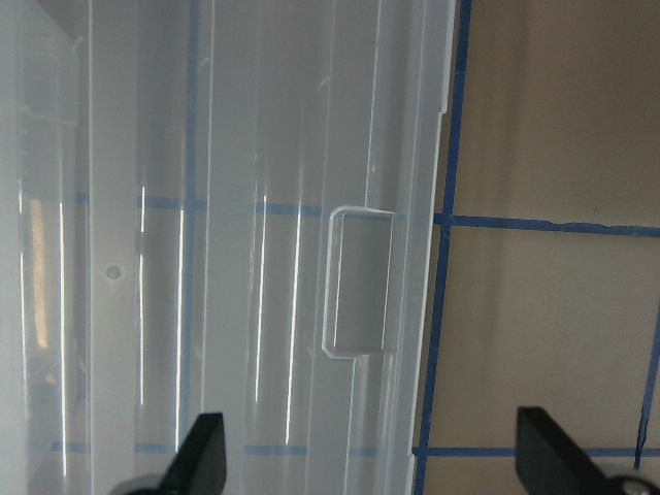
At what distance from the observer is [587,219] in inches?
18.64

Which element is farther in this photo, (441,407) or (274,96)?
(441,407)

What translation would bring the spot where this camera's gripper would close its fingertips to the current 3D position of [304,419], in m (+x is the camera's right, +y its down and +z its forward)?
(-0.039, 0.113, 0.316)

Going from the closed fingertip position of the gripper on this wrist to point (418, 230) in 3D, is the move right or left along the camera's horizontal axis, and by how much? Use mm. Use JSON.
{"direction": "right", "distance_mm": 36}

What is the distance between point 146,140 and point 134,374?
21.8 cm

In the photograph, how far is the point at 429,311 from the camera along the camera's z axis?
0.473m

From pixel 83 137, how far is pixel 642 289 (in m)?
0.558

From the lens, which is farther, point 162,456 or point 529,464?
point 162,456

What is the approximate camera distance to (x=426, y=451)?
0.494 m

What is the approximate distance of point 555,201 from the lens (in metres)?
0.468

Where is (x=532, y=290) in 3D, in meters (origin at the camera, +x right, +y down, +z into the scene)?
(0.200, 0.043, 0.479)

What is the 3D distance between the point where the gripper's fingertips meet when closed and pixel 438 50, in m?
0.185

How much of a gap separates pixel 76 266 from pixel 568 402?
0.503m

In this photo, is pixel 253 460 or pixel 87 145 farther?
pixel 253 460

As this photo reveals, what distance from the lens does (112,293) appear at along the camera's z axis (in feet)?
1.444

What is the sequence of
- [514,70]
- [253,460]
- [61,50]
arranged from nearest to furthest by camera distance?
[61,50] → [514,70] → [253,460]

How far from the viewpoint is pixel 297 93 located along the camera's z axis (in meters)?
0.432

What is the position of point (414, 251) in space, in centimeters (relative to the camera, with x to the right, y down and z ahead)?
(4.5, 0.2, 26.2)

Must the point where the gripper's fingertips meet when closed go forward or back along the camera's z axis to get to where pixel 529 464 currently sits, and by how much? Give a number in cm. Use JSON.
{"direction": "back", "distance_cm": 2.5}

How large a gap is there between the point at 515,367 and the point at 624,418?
140mm

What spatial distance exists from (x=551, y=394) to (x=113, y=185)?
47.5cm

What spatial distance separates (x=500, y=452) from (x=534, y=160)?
11.88 inches

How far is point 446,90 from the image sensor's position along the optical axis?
0.807 feet

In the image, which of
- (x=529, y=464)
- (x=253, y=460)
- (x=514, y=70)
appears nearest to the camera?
(x=529, y=464)

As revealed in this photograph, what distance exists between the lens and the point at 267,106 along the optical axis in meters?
0.431

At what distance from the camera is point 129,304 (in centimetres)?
44.3

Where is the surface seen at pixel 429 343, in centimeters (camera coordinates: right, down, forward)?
(9.7, 9.6, 47.8)
